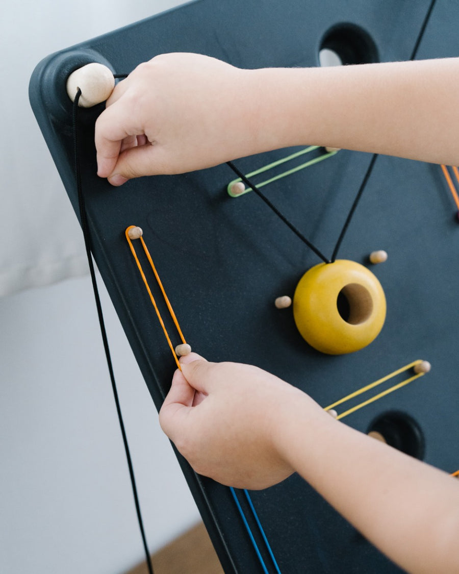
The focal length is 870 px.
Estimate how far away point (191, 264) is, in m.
0.50
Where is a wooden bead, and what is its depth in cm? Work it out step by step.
Pixel: (91, 84)
Opposite edges: (68, 93), (113, 76)
Apparent size = sqrt((113 - 68)**2 + (93 - 76)**2) = 48 px
Physical size ~ 2.5 cm
Depth = focal length * physical size / apparent size = 870 * 2.5 / 48 = 45.3 cm
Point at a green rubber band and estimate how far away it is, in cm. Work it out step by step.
Pixel: (284, 173)
Opposite edges: (226, 190), (336, 150)
Apparent size = sqrt((336 - 226)**2 + (190 - 150)**2) = 117 px
Physical size ~ 7.2 cm
Depth = focal length * physical size / apparent size = 870 * 7.2 / 117 = 53.5 cm
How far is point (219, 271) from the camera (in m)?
0.51
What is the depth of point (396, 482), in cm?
38.7
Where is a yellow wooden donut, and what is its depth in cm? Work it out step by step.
Pixel: (334, 315)
Opposite edges: (336, 353), (341, 259)
Apparent size = sqrt((341 - 336)**2 + (353 - 259)**2) = 94 px
Physical size ~ 5.6 cm
Depth = focal length * physical size / apparent size = 870 * 5.6 / 94 = 51.8 cm
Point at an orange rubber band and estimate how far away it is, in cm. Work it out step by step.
Pixel: (151, 294)
Opposite edges: (129, 226), (180, 370)
Apparent size = sqrt((180 - 129)**2 + (370 - 226)**2) = 153 px
Physical size ~ 8.6 cm
Depth = focal length * physical size / apparent size = 870 * 8.6 / 153 = 48.9 cm
